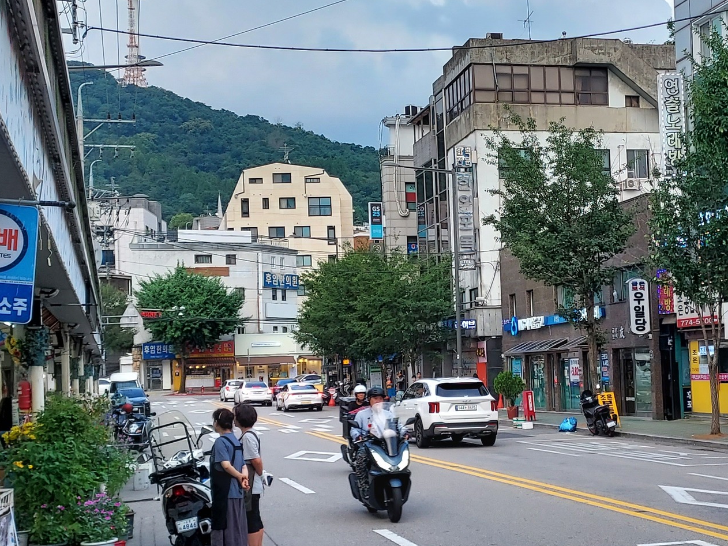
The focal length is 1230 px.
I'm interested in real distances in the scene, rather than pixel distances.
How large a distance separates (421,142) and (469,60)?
38.8ft

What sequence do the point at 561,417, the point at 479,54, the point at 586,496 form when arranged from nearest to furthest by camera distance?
the point at 586,496
the point at 561,417
the point at 479,54

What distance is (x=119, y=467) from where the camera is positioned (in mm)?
13062

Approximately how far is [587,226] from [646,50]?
3296cm

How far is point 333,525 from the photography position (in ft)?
50.4

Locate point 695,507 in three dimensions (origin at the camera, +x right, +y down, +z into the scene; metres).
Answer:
(4.22, 2.98, 15.17)

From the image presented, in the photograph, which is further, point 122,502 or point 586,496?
point 586,496

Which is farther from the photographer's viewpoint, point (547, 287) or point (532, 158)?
point (547, 287)

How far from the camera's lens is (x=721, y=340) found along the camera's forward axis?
36913 mm

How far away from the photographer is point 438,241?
2866 inches

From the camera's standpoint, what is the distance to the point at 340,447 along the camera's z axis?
28784 millimetres

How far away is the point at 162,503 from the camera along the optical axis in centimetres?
1498

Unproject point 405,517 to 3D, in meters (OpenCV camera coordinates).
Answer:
(0.55, 3.15, 15.74)

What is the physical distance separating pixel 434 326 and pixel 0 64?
181ft

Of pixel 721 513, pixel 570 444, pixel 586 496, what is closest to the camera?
pixel 721 513

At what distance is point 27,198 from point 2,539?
9.56ft

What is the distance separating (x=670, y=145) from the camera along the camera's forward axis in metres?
37.6

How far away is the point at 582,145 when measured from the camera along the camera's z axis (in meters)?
38.8

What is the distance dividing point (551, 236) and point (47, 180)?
27432 mm

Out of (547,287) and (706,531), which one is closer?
(706,531)

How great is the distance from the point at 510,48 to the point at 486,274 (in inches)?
488

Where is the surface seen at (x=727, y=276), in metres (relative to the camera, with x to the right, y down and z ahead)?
(8.98, 0.08, 29.67)

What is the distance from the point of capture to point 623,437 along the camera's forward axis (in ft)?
109
